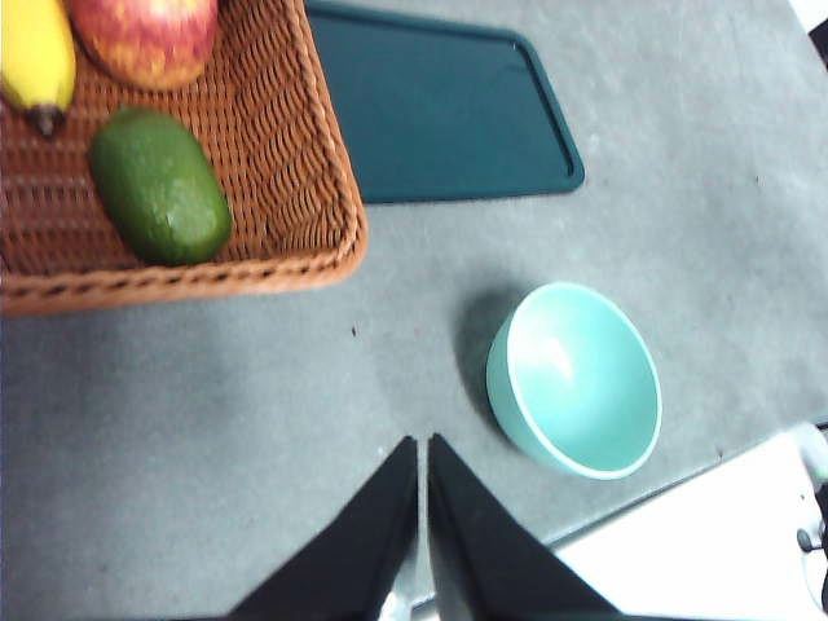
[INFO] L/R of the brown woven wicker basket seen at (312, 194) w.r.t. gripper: Left.
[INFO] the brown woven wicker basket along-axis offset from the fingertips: 21.7 cm.
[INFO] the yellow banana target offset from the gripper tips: 17.8 cm to the left, 8.5 cm up and 18.4 cm forward.
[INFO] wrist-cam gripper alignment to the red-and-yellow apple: 13.5 cm to the left and 9.6 cm up.
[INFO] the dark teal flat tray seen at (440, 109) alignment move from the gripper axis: 1.2 cm to the right and 5.8 cm up.
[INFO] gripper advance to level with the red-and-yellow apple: 21.0 cm.
